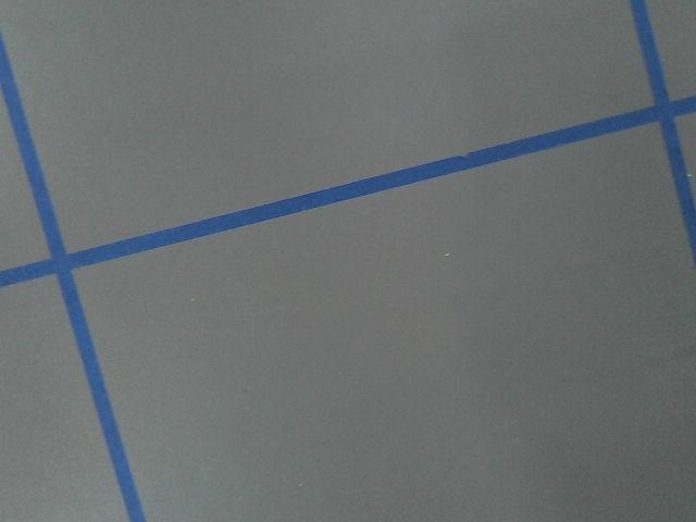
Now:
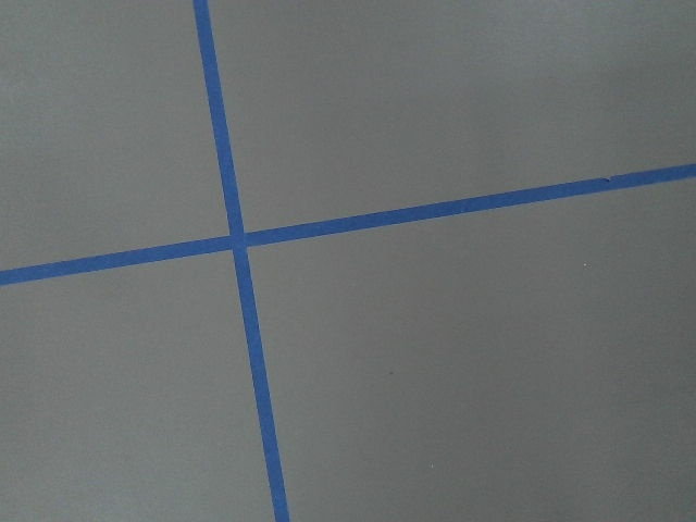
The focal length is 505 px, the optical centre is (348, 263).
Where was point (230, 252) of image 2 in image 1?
[53, 277]
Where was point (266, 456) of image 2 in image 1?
[121, 487]
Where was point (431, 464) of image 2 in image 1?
[296, 482]
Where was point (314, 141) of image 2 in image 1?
[130, 147]
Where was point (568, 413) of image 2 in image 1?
[440, 417]
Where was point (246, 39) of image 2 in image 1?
[41, 40]
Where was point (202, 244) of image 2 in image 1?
[23, 271]
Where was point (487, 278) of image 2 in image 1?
[338, 280]
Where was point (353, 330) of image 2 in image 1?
[197, 348]
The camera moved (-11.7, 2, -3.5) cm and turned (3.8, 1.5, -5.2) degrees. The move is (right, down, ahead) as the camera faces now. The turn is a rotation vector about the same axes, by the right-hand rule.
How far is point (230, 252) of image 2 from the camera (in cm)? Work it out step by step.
Match in image 1: (53, 277)
Lens distortion: small
Without the rotation = (53, 277) rotated by (-3.8, -1.5, 5.2) degrees = (33, 283)
Disparity in x = 33 - 230 = -197 px
Pixels from centre = 33 - 348 = -315 px
Depth = (focal length * move right - pixels from centre * move ahead) / disparity = (505 * (-11.7) - (-315) * (-3.5)) / (-197) = (-5908.5 - 1102.5) / (-197) = -7011 / (-197) = 35.6 cm
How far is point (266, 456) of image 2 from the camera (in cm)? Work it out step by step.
Match in image 1: (121, 487)
Lens distortion: small
Without the rotation = (121, 487) rotated by (-3.8, -1.5, 5.2) degrees = (76, 508)
Disparity in x = 76 - 266 = -190 px
Pixels from centre = 76 - 348 = -272 px
Depth = (focal length * move right - pixels from centre * move ahead) / disparity = (505 * (-11.7) - (-272) * (-3.5)) / (-190) = (-5908.5 - 952) / (-190) = -6860.5 / (-190) = 36.1 cm
